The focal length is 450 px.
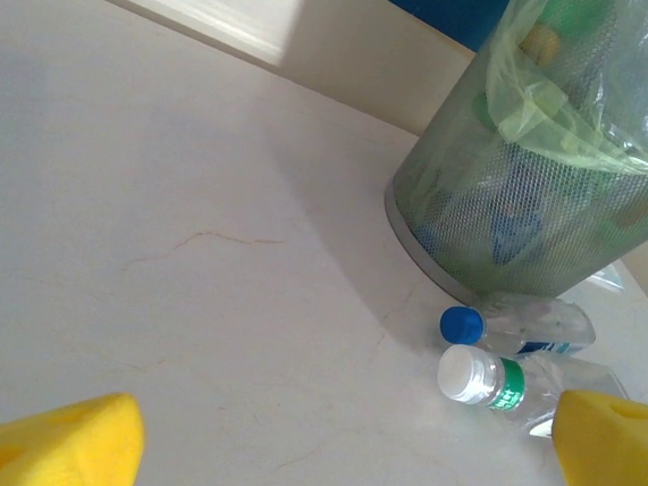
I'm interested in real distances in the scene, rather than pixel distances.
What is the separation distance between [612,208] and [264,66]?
42.9 centimetres

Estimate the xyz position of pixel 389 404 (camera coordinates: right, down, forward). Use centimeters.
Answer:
(4.6, 11.2, 30.6)

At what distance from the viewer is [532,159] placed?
328mm

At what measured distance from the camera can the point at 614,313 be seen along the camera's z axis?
582mm

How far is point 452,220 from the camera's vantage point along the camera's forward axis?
38.9 cm

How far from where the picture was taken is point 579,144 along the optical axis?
296 mm

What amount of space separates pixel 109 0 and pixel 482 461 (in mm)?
581

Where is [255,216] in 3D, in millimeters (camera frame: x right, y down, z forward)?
(-55, -22, 365)

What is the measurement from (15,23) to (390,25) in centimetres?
39.1

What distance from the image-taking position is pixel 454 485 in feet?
0.940

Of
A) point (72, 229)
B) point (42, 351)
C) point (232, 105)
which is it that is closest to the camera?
point (42, 351)

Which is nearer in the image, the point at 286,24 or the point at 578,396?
the point at 578,396

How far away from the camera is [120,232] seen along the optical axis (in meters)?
0.294

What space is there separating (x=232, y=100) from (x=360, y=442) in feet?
1.150

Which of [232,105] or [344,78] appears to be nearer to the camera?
[232,105]

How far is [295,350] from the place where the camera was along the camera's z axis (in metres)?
0.298

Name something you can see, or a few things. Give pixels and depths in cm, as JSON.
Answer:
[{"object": "white-capped bottle", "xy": [510, 384], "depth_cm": 31.1}, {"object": "pale green bag", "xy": [612, 103], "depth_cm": 27.2}, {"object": "blue-capped bottle", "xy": [521, 328], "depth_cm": 35.6}]

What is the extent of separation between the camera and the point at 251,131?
44.5 centimetres
